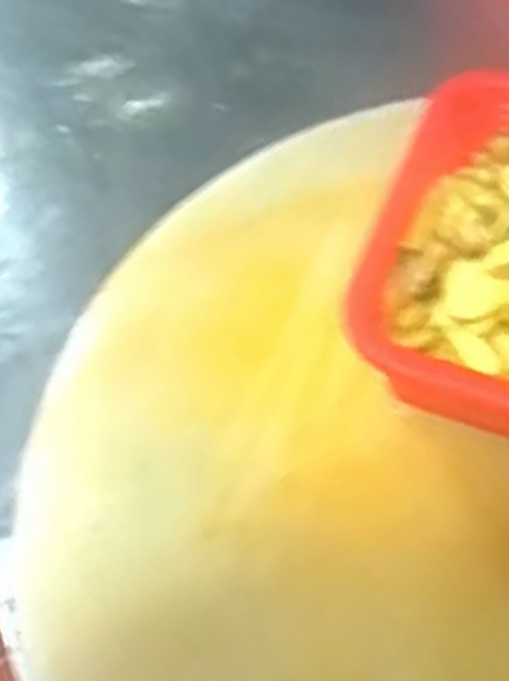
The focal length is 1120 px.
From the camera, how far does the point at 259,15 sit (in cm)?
73.7

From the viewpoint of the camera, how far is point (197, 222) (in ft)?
1.888

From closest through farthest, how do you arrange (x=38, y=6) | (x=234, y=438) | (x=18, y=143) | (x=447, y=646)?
(x=447, y=646)
(x=234, y=438)
(x=18, y=143)
(x=38, y=6)

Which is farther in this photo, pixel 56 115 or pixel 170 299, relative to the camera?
pixel 56 115

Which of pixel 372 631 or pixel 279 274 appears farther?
pixel 279 274

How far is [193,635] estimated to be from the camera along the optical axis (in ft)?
1.528

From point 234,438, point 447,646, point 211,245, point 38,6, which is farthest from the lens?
point 38,6

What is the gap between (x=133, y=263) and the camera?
1.844ft

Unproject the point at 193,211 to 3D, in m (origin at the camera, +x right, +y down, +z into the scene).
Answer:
(-0.031, -0.066, 0.580)

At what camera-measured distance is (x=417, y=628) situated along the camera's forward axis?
458mm

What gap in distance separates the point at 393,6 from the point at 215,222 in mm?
239

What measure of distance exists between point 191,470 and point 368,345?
0.317 feet

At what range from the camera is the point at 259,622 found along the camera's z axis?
1.530 ft

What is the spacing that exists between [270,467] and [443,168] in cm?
15.8

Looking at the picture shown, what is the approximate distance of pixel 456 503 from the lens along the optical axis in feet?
1.597

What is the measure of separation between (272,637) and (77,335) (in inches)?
6.61

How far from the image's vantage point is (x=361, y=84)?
696 mm

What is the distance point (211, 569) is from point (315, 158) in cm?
22.5

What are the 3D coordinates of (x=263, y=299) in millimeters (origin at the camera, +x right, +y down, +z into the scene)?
(4, -20, 542)

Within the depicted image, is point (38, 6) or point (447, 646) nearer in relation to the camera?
point (447, 646)

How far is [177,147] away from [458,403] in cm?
28.1

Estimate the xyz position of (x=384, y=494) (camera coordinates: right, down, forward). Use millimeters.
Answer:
(56, 64, 491)

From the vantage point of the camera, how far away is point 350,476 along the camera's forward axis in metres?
0.496
